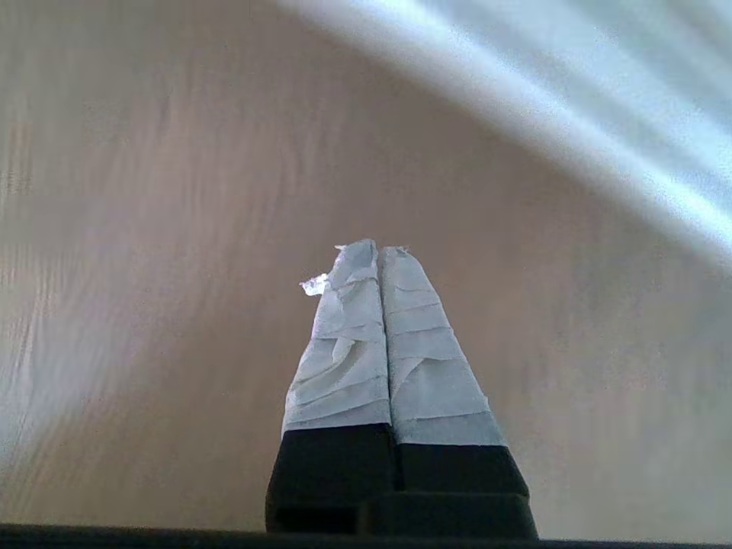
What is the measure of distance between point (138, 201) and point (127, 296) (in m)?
0.072

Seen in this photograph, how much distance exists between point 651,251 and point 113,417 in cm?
51.2

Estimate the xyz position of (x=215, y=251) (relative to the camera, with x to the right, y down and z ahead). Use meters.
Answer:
(-0.108, -0.017, 0.346)

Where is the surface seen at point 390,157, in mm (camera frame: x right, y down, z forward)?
(16, -85, 362)

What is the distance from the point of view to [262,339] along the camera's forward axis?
1.288ft

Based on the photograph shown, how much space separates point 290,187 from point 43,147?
15.5 cm

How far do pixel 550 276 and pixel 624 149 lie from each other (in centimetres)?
15.0

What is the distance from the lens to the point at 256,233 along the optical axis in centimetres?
35.1

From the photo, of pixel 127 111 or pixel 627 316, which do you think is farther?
pixel 627 316

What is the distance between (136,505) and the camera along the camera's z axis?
42.3cm

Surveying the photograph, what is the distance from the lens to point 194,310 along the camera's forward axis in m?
0.361

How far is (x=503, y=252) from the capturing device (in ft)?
1.435

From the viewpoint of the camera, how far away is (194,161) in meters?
0.315

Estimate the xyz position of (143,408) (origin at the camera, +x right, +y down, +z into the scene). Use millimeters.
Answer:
(-180, 108, 383)

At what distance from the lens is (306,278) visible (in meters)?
0.382

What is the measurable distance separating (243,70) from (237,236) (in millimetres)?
111

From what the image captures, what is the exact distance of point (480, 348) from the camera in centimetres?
48.1

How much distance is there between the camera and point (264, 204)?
344 mm

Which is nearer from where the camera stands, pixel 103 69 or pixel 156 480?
pixel 103 69

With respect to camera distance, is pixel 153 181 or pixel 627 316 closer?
pixel 153 181

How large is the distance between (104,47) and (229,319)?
19.9cm

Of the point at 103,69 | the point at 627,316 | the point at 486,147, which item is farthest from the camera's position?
the point at 627,316

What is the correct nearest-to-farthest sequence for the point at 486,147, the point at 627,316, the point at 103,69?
the point at 103,69
the point at 486,147
the point at 627,316
